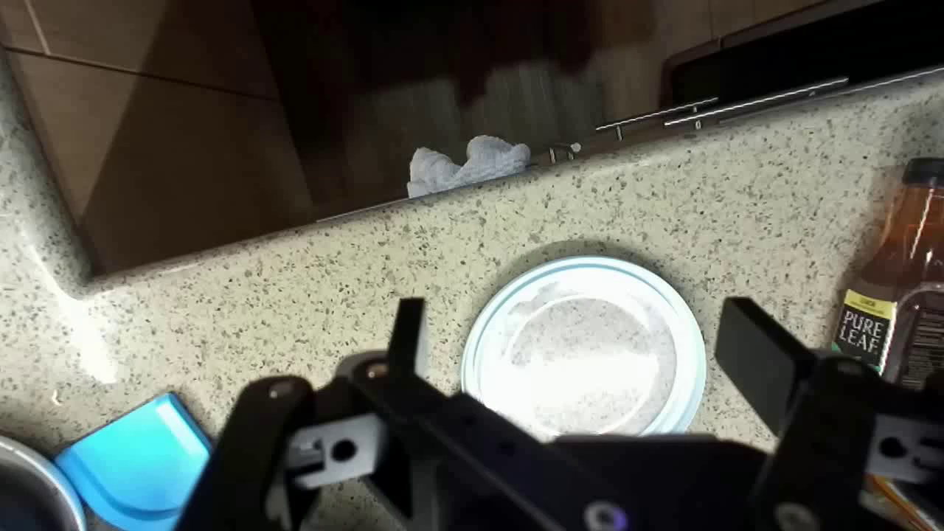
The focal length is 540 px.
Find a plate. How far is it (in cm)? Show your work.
Location: (585, 352)
Endpoints: (463, 354), (703, 340)
Span in the image = √((703 − 463)² + (354 − 340)²) = 240 px
True span ≈ 18.5 cm
Depth = focal length × true span ÷ span in the image = 540 × 18.5 ÷ 240 = 41.6 cm
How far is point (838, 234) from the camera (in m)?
0.41
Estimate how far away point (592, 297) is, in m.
0.41
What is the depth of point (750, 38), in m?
1.05
